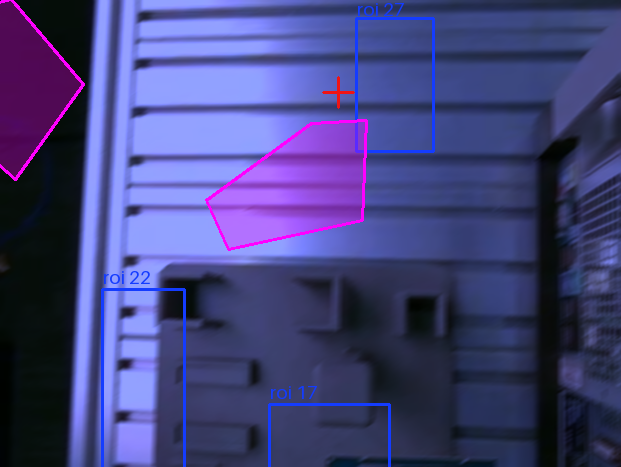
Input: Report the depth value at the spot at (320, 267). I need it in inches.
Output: 16.0 inches
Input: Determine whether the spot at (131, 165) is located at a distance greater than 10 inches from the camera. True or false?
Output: true
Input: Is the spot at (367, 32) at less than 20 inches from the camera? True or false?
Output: true
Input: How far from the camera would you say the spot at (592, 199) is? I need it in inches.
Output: 12.4 inches
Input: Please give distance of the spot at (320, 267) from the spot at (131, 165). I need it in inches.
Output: 6.8 inches
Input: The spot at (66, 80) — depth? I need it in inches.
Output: 55.0 inches
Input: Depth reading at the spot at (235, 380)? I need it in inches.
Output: 15.3 inches
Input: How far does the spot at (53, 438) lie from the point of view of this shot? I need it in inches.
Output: 50.0 inches
